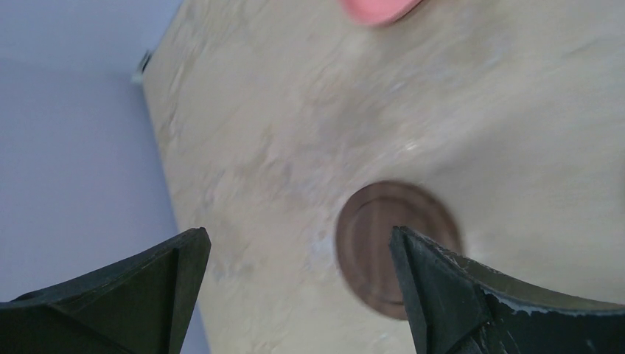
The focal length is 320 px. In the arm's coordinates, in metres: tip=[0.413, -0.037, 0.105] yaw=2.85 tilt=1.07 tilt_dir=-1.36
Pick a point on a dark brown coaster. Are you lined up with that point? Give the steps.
Dark brown coaster: at (391, 203)
Spot straight below the gripper: (386, 222)
Gap right in the picture ≈ 0.004 m
Gap up in the picture ≈ 0.013 m
Picture right, in the arm's axes = (cos(yaw), sin(yaw)) = (cos(2.85), sin(2.85)) = (-0.958, 0.287)
Picture up, in the arm's axes = (-sin(yaw), cos(yaw)) = (-0.287, -0.958)
Move = gap right · picture right + gap up · picture up = 0.004 · (-0.958, 0.287) + 0.013 · (-0.287, -0.958) = (-0.008, -0.011) m
Goal = tip + move = (0.413, -0.037) + (-0.008, -0.011) = (0.405, -0.048) m
Distance to move = √((-0.008)² + (-0.011)²) = 0.014 m
Lined up (within 0.02 m)? 0.014 < 0.02, so yes
